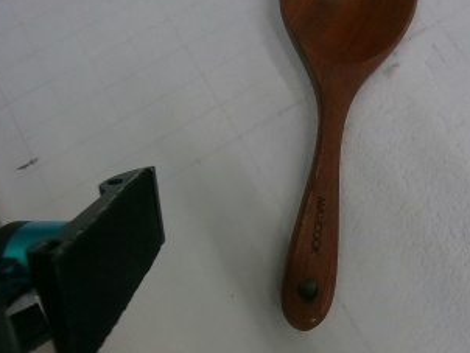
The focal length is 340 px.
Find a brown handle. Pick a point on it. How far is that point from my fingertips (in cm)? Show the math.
Where the fingertips would meet: pixel (307, 192), depth ~ 11.2 cm
Brown handle: pixel (310, 271), depth ~ 14.7 cm
Forward = object depth - fingertip depth = 14.7 - 11.2 = 3.5 cm
Right of the fingertips ~ 0.4 cm
Down from the fingertips ~ 3.7 cm
Distance = sqrt(forward**2 + right**2 + down**2) = sqrt(3.5**2 + 0.4**2 + 3.7**2) = 5.1 cm
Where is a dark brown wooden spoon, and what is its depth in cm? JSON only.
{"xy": [346, 16], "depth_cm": 17.1}
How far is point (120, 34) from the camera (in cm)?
18.2
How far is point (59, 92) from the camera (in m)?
0.176
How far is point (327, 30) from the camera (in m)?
0.170
